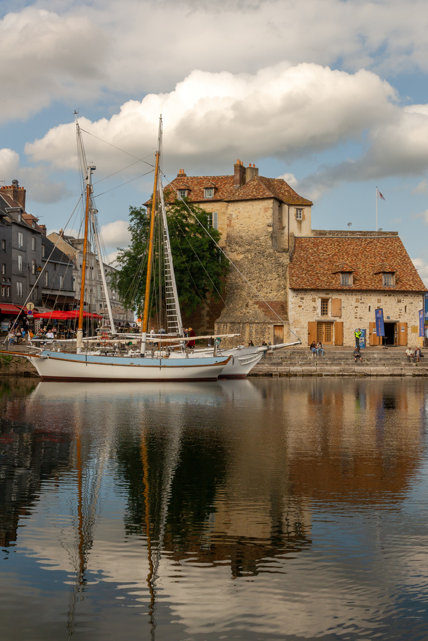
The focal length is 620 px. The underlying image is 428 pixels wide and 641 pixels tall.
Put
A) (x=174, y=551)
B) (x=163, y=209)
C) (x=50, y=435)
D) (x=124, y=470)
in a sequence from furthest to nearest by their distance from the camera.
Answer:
(x=163, y=209) → (x=50, y=435) → (x=124, y=470) → (x=174, y=551)

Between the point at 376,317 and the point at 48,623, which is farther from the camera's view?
the point at 376,317

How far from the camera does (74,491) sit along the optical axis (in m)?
10.2

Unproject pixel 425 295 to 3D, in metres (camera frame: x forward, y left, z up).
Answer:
(54.66, -18.75, 2.23)

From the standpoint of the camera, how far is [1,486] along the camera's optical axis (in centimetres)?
1047

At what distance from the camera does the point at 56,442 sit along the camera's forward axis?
49.0ft

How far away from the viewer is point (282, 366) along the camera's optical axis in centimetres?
4503

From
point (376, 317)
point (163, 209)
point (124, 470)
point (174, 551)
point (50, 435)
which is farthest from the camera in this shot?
point (376, 317)

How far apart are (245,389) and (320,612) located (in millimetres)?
27249

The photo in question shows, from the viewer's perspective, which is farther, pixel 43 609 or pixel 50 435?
pixel 50 435

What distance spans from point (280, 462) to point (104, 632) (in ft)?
24.2

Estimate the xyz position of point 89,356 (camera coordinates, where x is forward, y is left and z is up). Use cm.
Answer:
(3710, 751, -215)

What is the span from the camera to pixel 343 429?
17.6 m

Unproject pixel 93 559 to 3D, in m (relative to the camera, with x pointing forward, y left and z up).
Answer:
(7.10, 1.38, -2.76)

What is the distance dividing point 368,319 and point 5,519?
4795 cm

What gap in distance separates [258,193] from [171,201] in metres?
8.51

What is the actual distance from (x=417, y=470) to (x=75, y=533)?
270 inches

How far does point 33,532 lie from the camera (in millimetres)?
8049

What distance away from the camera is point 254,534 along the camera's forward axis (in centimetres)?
794

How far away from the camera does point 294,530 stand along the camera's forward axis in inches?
318

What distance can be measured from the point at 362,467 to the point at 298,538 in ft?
15.5

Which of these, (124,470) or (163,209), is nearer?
(124,470)

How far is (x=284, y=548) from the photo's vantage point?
741 centimetres
